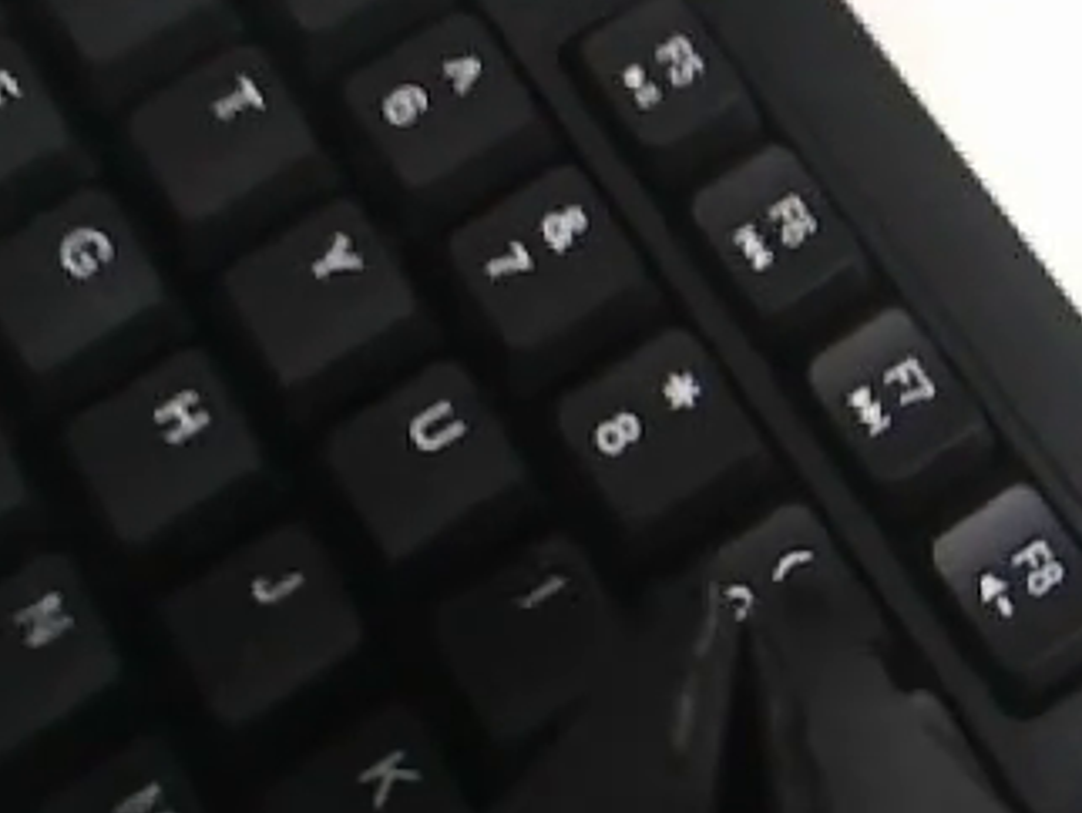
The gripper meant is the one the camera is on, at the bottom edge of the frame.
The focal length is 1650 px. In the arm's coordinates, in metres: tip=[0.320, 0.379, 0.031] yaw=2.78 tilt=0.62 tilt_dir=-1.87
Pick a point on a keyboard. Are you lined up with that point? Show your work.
Keyboard: pixel (297, 223)
Where the gripper would land if it went straight down: (740, 790)
Gap right in the picture ≈ -0.043 m
Gap up in the picture ≈ 0.050 m
Picture right, in the arm's axes = (cos(yaw), sin(yaw)) = (cos(2.78), sin(2.78)) = (-0.935, 0.354)
Picture up, in the arm's axes = (-sin(yaw), cos(yaw)) = (-0.354, -0.935)
Move = gap right × picture right + gap up × picture up = -0.043 × (-0.935, 0.354) + 0.050 × (-0.354, -0.935) = (0.023, -0.062) m
Goal = tip + move = (0.320, 0.379) + (0.023, -0.062) = (0.343, 0.317) m
Distance to move = √(0.023² + (-0.062)²) = 0.066 m
Lined up (within 0.02 m)? 0.066 ≥ 0.02, so no
